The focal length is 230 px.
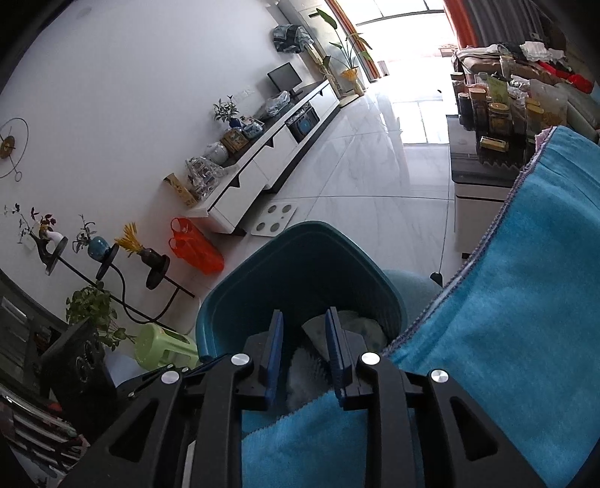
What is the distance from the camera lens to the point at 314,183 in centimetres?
150.3

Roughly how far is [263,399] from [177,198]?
1597 millimetres

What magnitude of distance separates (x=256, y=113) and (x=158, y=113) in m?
0.901

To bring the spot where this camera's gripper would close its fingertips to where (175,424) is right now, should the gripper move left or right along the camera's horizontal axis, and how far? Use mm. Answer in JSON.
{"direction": "left", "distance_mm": 46}

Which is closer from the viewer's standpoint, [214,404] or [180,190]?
[214,404]

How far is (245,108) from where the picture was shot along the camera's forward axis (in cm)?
164.0

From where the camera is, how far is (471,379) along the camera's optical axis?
0.066 m

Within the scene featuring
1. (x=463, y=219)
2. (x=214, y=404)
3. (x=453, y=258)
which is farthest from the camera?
(x=453, y=258)

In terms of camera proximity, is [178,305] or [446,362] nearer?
[446,362]

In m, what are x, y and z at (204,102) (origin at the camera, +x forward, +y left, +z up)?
(1.354, 0.746, 1.209)

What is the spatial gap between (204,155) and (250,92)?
0.821 metres

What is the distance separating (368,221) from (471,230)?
553mm

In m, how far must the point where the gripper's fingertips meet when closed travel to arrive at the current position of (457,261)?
0.871

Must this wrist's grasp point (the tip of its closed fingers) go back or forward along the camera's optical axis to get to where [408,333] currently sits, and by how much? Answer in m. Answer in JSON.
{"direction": "back", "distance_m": 0.032}

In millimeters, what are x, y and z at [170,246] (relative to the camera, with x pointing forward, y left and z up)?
(1216, 784, 83)

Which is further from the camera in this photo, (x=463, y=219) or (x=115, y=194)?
(x=115, y=194)

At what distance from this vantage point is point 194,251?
1.225 metres

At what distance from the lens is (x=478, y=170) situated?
18.92 inches

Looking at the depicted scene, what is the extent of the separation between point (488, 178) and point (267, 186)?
1.398m

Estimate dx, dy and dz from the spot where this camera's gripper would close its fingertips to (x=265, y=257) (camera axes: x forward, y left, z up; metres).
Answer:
(0.144, 0.045, 0.039)

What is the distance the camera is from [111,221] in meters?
1.036

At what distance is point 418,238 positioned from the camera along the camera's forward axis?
0.901 metres

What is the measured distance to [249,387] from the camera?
7.6 centimetres

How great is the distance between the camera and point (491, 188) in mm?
439

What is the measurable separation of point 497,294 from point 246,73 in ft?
7.703

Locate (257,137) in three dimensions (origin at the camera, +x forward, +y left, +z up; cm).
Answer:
(149.3, 32.7, 89.6)

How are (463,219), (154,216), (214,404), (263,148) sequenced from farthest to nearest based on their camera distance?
(263,148) → (154,216) → (463,219) → (214,404)
